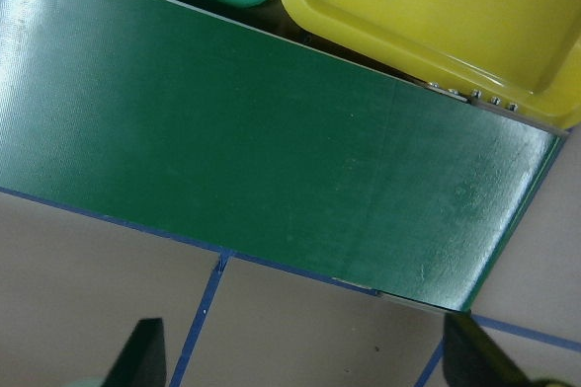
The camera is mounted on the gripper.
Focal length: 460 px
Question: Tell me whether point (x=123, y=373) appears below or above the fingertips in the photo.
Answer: Below.

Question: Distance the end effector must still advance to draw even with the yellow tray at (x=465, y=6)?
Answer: 0.207 meters.

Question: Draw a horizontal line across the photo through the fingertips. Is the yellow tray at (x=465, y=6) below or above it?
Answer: Above.

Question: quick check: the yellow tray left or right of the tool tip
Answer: Right.

